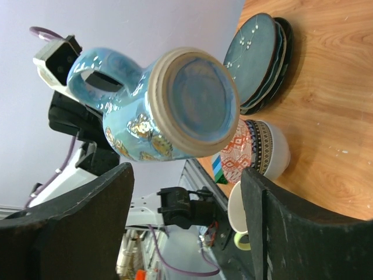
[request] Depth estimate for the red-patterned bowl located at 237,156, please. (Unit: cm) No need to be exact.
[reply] 44 cm
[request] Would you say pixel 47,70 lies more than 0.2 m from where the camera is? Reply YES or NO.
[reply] YES
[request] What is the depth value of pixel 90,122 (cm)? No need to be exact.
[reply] 39 cm
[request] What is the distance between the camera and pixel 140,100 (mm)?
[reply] 177 mm
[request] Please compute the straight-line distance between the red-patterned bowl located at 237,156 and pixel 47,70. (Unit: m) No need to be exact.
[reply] 0.31 m
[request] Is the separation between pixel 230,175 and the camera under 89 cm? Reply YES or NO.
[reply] YES
